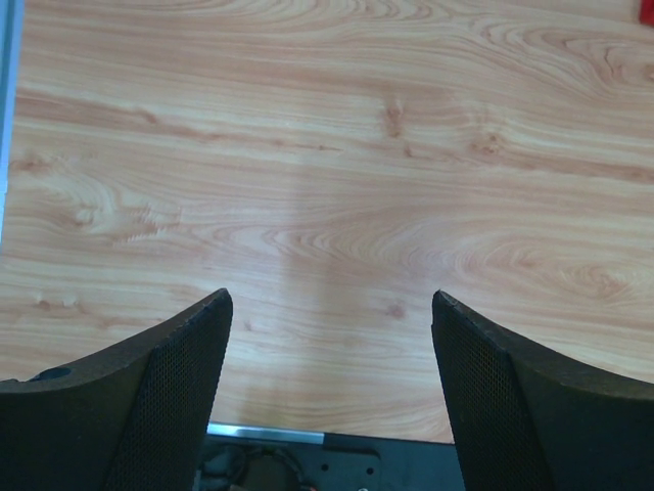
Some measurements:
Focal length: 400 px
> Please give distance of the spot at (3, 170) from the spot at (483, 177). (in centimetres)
around 41.6 centimetres
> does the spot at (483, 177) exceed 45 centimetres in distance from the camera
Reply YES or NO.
NO
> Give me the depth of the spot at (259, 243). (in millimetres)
around 347 millimetres
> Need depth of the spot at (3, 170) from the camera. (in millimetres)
around 336 millimetres
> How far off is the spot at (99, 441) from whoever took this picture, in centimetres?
around 6.5 centimetres
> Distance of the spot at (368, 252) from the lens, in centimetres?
around 35.3 centimetres
